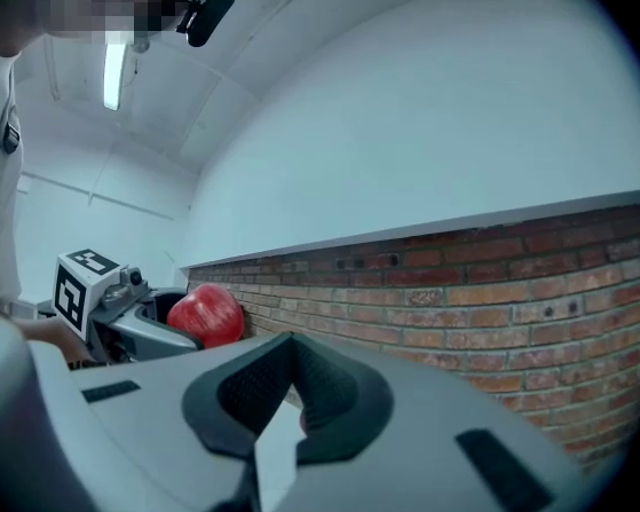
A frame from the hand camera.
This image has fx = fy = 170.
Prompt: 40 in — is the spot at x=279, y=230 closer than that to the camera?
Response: Yep

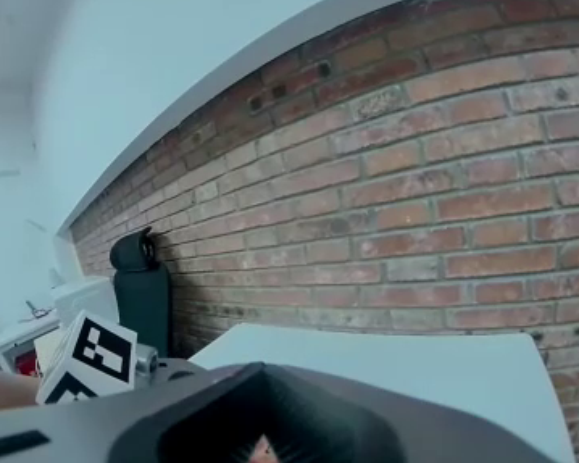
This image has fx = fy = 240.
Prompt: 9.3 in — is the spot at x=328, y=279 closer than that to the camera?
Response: Nope

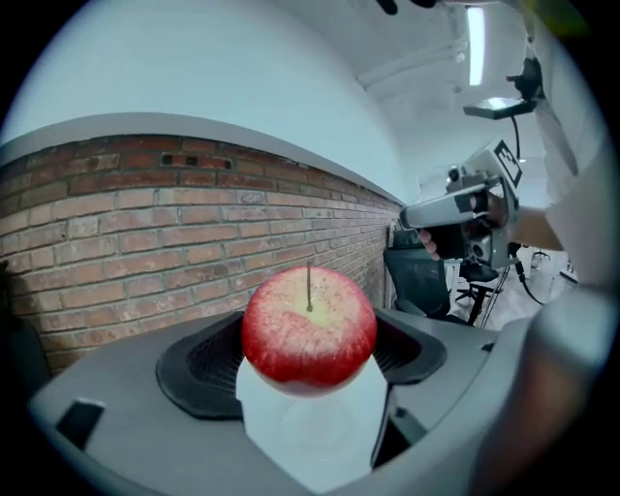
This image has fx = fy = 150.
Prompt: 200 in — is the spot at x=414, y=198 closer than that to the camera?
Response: Yep

